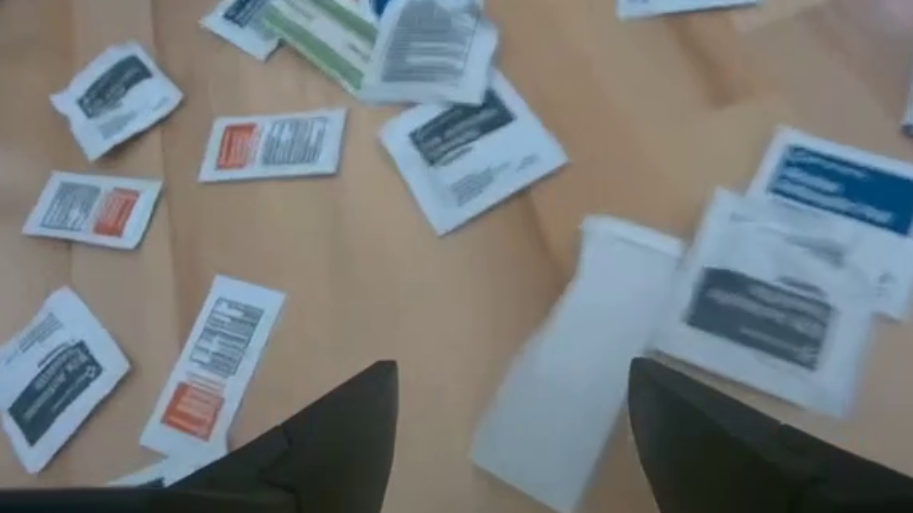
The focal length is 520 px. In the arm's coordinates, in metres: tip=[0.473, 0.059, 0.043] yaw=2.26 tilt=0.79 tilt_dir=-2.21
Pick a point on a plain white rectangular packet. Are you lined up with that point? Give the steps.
Plain white rectangular packet: at (575, 367)
Going straight down, the gripper lands at: (543, 415)
Error right in the picture ≈ 0.010 m
Error up in the picture ≈ 0.014 m
Picture right, in the arm's axes = (cos(yaw), sin(yaw)) = (cos(2.26), sin(2.26)) = (-0.636, 0.772)
Picture up, in the arm's axes = (-sin(yaw), cos(yaw)) = (-0.772, -0.636)
Move = error right × picture right + error up × picture up = 0.010 × (-0.636, 0.772) + 0.014 × (-0.772, -0.636) = (-0.017, -0.001) m
Target = tip + move = (0.473, 0.059) + (-0.017, -0.001) = (0.456, 0.058) m
Length of the move = √((-0.017)² + (-0.001)²) = 0.017 m
Lined up (within 0.02 m)? 0.017 < 0.02, so yes
